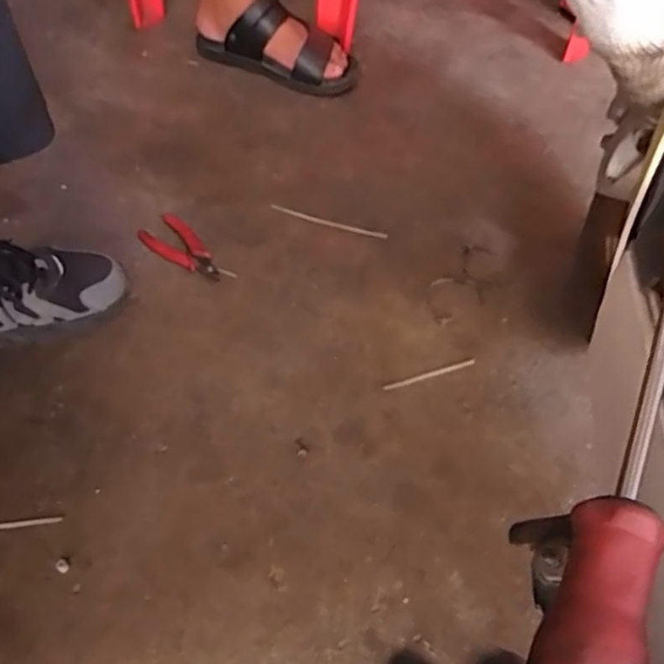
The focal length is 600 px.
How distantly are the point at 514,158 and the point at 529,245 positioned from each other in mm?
189

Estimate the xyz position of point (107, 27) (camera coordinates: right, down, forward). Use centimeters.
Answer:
(-40.2, -52.7, 112.3)

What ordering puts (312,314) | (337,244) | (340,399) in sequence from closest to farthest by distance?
(340,399) → (312,314) → (337,244)

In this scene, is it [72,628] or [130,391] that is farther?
[130,391]

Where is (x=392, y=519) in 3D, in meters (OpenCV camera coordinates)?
(0.054, 0.170, 0.523)

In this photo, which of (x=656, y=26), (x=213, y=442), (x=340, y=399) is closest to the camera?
(x=656, y=26)

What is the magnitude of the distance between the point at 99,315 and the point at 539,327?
495mm

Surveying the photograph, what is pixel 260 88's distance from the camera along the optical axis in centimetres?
101.7

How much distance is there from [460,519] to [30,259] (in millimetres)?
492

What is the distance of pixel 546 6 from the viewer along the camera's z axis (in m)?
1.257

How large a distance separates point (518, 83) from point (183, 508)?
2.959ft

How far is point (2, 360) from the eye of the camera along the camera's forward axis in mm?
591

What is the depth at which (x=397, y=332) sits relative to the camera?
2.228ft

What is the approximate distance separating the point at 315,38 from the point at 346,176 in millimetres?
304

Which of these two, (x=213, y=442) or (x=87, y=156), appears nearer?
(x=213, y=442)

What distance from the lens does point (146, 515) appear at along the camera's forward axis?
497mm

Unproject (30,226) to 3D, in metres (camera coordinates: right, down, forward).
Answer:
(-0.386, -0.132, 0.756)

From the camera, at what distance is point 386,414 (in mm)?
601

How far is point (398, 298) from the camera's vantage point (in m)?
0.715

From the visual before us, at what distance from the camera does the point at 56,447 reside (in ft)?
1.768

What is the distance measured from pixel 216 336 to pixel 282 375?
8.7 centimetres

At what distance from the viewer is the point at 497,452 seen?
590 millimetres

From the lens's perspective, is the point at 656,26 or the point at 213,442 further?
the point at 213,442
